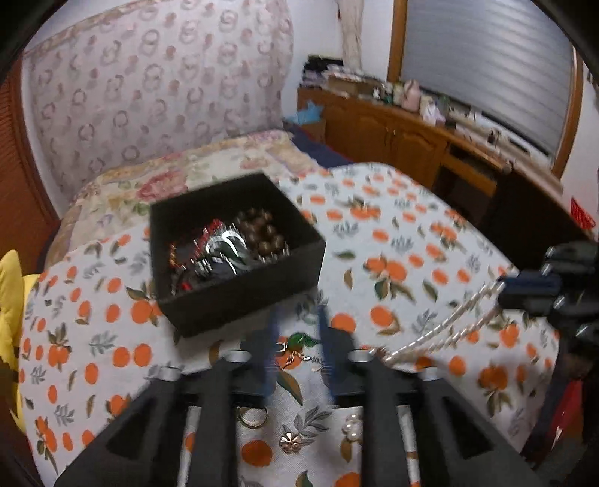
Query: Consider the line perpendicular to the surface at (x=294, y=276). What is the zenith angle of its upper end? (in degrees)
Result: 89 deg
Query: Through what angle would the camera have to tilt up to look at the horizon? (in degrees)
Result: 44 deg
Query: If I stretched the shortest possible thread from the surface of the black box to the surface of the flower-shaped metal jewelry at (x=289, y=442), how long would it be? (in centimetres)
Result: 9.6cm
